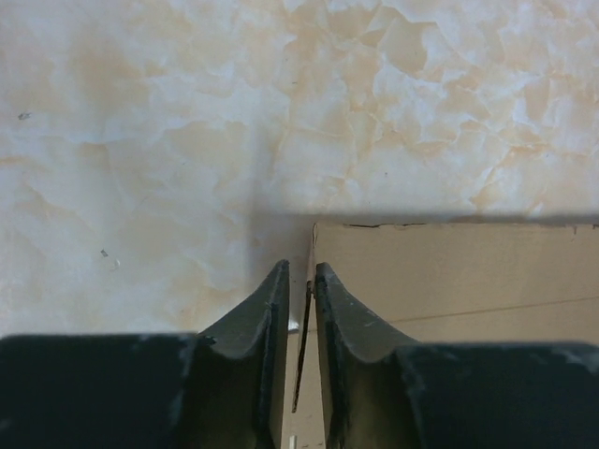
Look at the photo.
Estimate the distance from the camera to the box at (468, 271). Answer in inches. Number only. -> 8.6
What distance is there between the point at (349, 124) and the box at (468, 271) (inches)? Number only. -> 4.5
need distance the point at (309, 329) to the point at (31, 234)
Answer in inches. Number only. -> 5.1
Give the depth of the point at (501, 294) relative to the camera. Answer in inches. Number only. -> 9.0
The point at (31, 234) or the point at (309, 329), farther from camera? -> point at (309, 329)
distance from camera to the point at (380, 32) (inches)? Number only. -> 7.0
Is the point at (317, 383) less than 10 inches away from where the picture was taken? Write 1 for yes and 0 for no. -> 1
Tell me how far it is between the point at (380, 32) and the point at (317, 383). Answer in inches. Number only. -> 7.2
